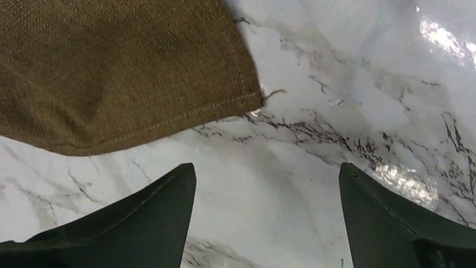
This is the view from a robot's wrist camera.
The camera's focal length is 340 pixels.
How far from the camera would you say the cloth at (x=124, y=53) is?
18.2 cm
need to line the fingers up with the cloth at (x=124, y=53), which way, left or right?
Left
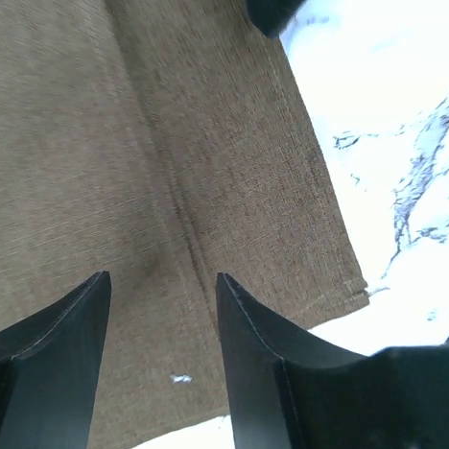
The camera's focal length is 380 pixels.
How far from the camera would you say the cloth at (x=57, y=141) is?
17.4 cm
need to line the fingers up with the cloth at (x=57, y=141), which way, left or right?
Left
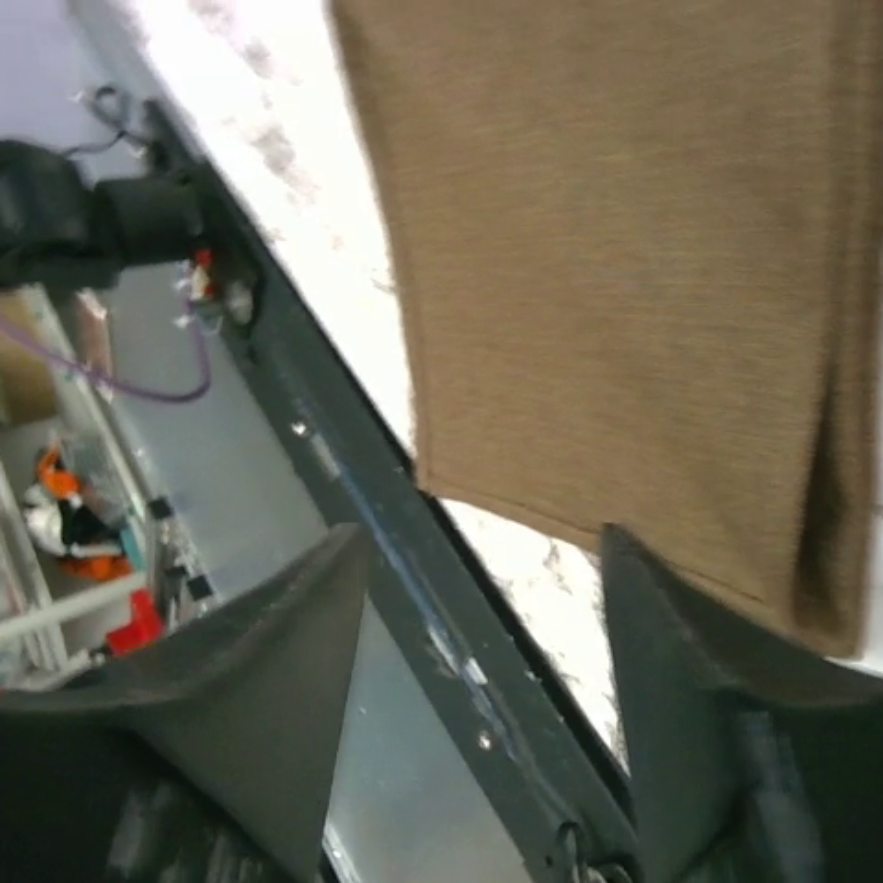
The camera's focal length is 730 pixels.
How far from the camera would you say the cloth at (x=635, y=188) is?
23.4 cm
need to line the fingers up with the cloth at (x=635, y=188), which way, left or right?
Right
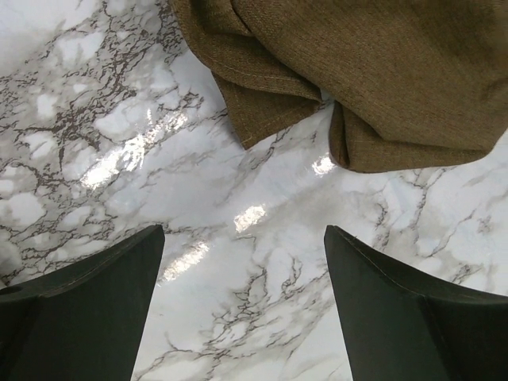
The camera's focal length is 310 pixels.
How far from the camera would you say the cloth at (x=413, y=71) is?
19.5 cm
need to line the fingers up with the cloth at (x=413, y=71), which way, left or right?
Right
